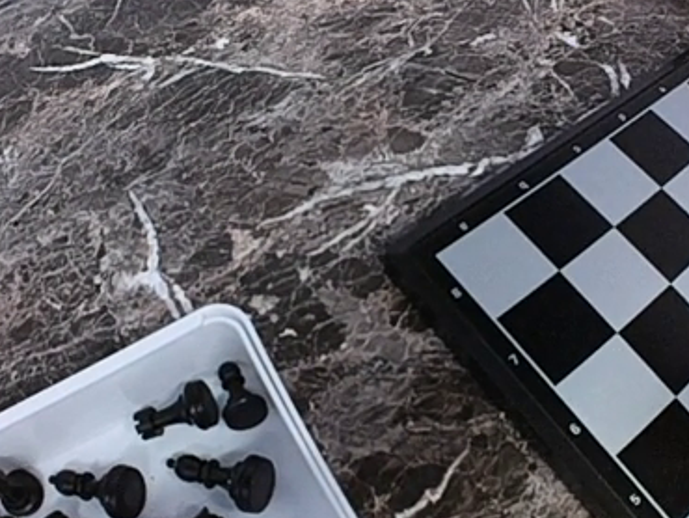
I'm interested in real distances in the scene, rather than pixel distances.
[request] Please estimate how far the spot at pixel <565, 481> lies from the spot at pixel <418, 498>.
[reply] 5.1 centimeters.
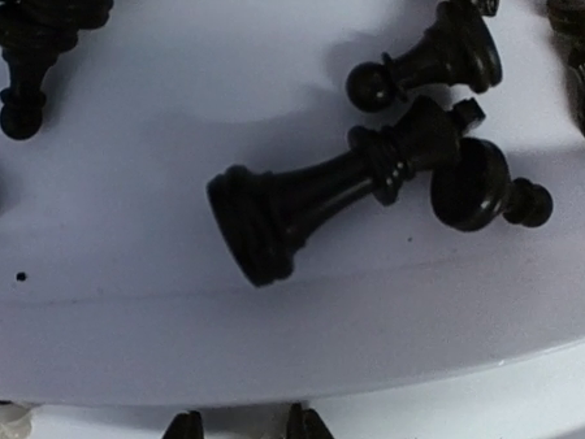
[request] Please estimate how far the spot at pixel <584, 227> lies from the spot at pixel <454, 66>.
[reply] 4.8 centimeters.
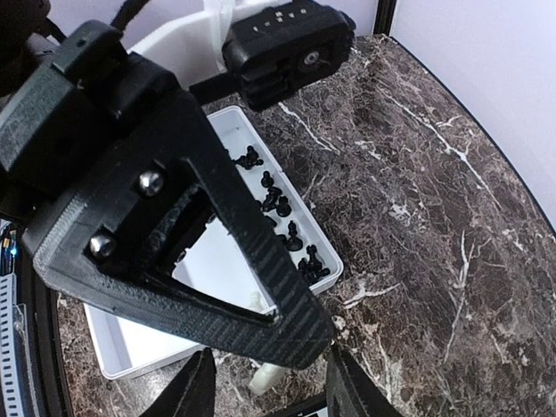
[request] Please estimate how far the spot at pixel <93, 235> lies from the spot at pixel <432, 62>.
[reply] 66.8 centimeters.
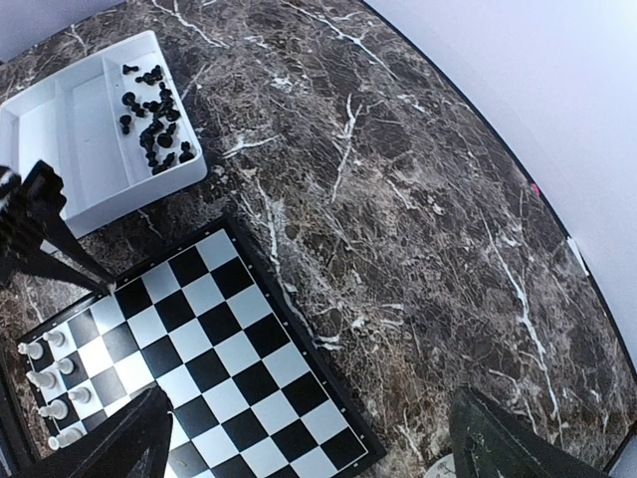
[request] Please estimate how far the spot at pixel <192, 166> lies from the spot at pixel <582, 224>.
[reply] 52.4 centimeters.
